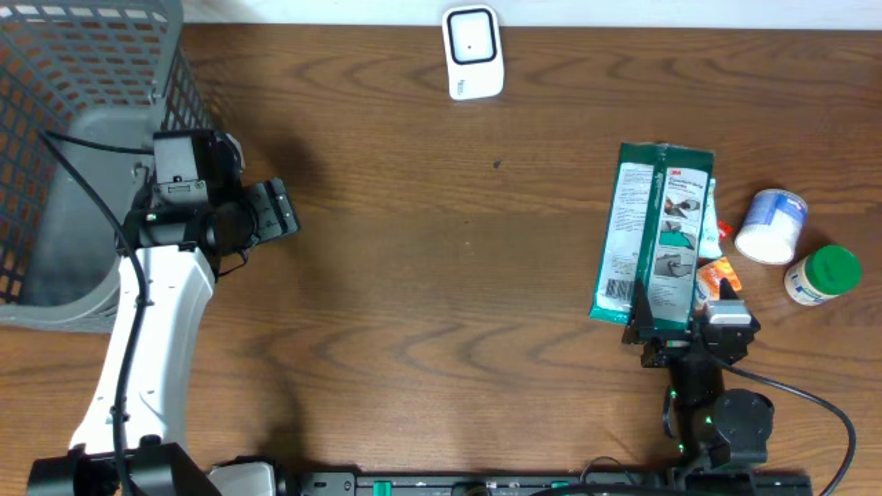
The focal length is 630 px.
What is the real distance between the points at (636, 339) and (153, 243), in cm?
51.4
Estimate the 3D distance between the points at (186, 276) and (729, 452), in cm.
51.0
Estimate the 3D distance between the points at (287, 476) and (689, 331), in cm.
48.0
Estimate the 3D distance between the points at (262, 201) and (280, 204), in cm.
2.5
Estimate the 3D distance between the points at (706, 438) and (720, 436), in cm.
3.0
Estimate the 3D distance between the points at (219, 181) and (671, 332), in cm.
50.9
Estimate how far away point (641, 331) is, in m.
0.701
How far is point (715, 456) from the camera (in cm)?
61.8
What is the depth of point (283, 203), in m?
0.735
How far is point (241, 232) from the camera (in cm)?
67.5
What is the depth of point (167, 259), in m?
0.515
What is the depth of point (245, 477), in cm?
62.6
